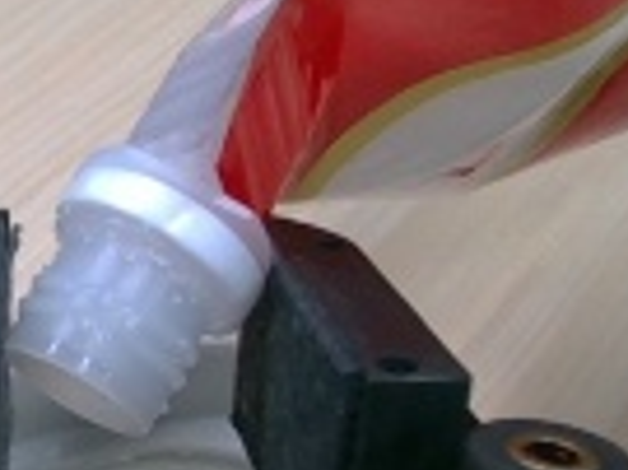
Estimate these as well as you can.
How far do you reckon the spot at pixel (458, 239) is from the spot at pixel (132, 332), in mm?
239 mm
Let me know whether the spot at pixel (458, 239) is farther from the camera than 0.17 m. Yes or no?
yes
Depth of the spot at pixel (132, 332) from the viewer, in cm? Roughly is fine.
10 cm
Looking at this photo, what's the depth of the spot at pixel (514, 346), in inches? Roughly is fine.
12 in
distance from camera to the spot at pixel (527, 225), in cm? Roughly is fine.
33 cm
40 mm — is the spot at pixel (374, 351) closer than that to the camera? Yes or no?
no
